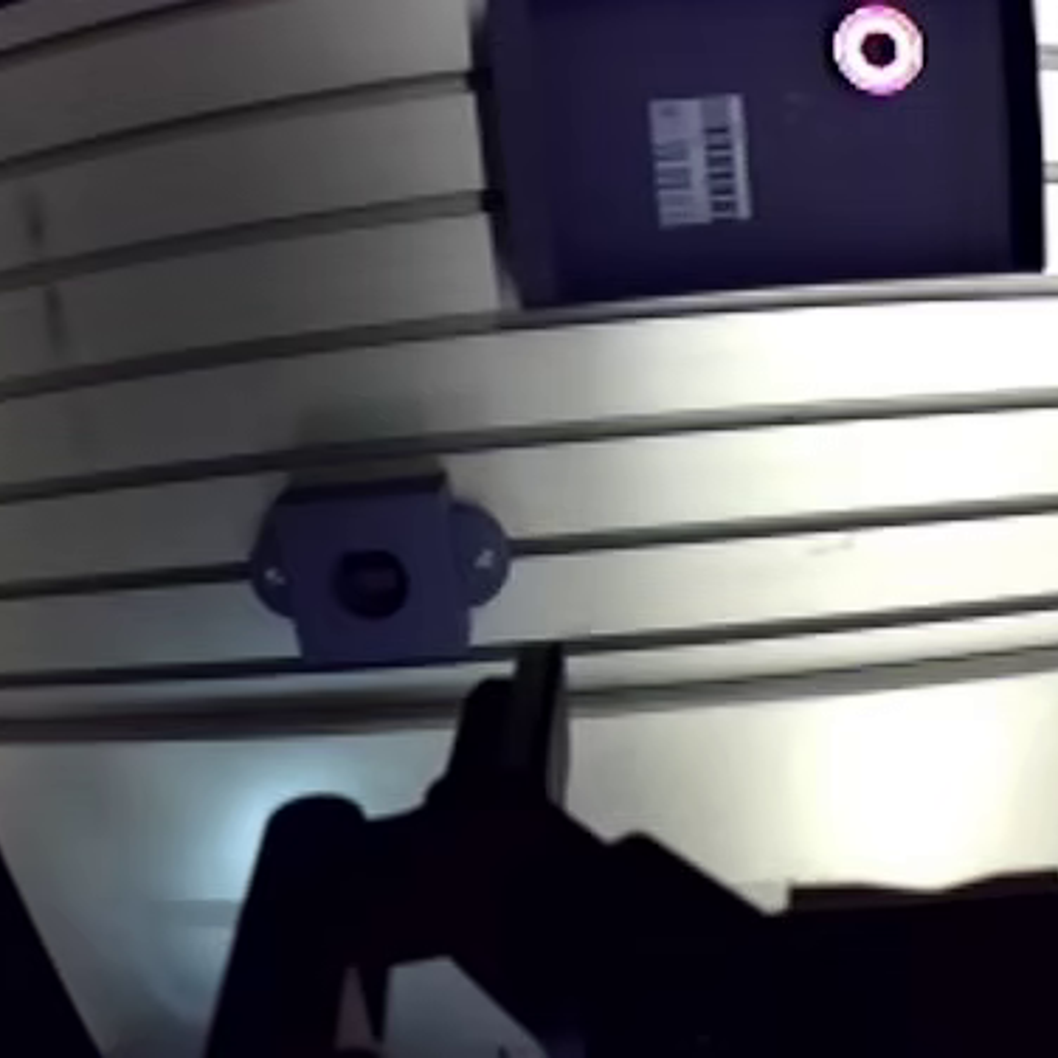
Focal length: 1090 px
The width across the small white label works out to 3.7 cm.
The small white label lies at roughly 40.1 cm from the camera.
